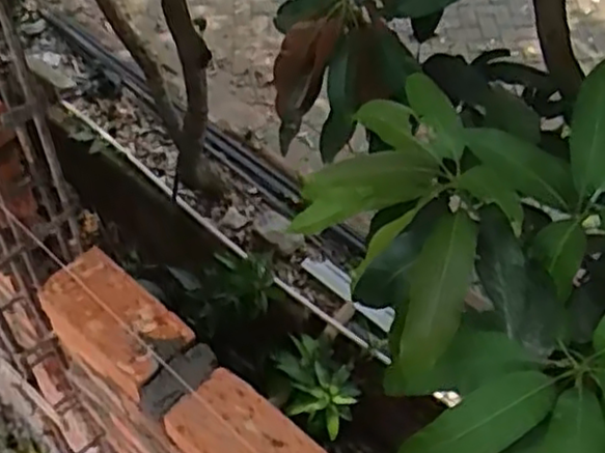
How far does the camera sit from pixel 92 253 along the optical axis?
79.2 cm

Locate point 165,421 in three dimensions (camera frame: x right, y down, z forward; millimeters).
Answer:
(-130, 185, 704)

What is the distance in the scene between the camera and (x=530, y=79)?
131.8 cm

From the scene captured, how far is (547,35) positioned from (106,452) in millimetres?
1169

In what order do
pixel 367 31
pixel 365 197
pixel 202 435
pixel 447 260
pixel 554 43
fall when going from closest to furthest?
pixel 202 435 → pixel 447 260 → pixel 365 197 → pixel 367 31 → pixel 554 43

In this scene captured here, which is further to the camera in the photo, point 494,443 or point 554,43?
point 554,43

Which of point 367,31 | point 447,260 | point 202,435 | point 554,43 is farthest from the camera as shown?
point 554,43

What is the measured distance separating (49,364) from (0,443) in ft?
5.315

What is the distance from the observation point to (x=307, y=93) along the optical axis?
119.2 centimetres

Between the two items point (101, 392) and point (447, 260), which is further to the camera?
point (101, 392)

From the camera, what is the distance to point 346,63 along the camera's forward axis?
1.180 m

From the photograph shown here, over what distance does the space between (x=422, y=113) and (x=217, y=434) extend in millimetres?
430

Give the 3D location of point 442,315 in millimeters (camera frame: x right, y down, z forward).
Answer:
(140, 89, 748)

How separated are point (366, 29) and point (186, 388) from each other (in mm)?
679

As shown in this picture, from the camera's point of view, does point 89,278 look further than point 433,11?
No

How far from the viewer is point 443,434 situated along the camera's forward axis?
2.505 ft

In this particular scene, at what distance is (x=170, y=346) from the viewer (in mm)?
741

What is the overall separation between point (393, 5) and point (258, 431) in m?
0.753

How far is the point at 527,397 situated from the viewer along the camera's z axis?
2.478 ft

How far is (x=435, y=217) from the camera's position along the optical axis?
2.626ft

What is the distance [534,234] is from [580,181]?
81 mm

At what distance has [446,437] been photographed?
0.762 m

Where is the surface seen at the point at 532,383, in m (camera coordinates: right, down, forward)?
(0.233, 0.159, 0.759)
